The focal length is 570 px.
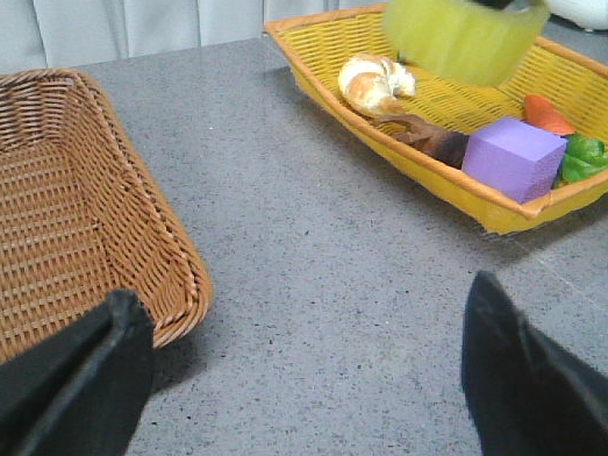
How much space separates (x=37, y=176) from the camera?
495 mm

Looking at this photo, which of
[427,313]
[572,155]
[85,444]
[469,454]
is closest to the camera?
[85,444]

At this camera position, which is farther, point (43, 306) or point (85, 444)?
point (43, 306)

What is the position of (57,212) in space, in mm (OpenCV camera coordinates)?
(-195, -13, 461)

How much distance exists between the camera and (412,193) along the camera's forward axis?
52.6 centimetres

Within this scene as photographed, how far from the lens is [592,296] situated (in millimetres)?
438

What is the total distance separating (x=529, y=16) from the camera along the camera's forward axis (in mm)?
375

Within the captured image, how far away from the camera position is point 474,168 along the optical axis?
0.476 metres

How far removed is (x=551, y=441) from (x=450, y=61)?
1.104ft

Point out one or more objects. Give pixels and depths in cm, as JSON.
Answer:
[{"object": "purple block", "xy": [513, 157], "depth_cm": 44.9}, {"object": "brown wicker basket", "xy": [43, 213], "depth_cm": 46.0}, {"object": "yellow basket", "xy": [414, 159], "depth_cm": 46.9}]

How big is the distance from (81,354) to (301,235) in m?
0.391

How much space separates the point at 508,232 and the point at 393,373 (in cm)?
18.8

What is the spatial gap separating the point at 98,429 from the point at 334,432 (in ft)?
0.896

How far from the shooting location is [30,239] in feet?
1.427

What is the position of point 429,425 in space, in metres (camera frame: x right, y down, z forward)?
(0.076, 0.119, 0.349)

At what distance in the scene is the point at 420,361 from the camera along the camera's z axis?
385 millimetres

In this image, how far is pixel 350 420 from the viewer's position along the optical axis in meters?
0.349
